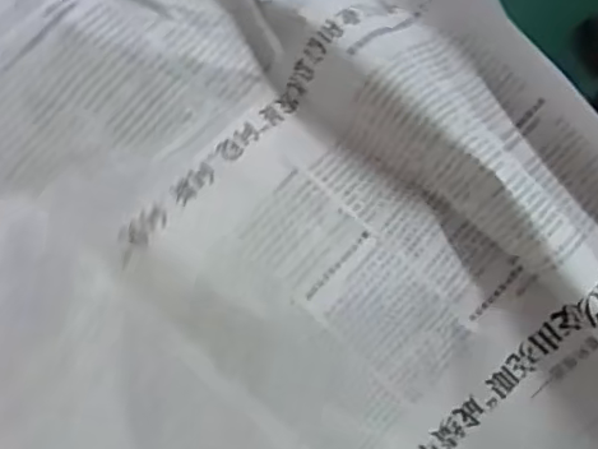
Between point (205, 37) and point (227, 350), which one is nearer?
point (227, 350)

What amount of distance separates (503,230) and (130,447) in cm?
19.7

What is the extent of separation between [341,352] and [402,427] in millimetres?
52

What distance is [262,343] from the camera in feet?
1.085

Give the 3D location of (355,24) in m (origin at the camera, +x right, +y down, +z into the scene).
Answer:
(0.027, -0.096, 0.351)

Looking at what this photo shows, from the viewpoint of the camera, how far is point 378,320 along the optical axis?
34.2cm

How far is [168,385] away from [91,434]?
39 millimetres

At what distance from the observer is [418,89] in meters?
0.341

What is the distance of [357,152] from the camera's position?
0.369 m

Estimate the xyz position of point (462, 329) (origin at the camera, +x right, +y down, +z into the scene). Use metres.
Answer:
(0.081, 0.052, 0.350)

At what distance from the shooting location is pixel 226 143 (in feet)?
1.162

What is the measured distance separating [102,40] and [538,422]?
0.284 metres

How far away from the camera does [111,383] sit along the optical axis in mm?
318

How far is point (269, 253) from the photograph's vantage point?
1.112ft

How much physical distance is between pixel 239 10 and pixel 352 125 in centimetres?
8.3

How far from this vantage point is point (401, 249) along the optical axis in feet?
1.147

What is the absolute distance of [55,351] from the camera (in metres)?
0.313

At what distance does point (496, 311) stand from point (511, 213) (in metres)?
0.054

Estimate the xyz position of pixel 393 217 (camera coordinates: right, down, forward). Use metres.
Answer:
(0.047, -0.003, 0.356)
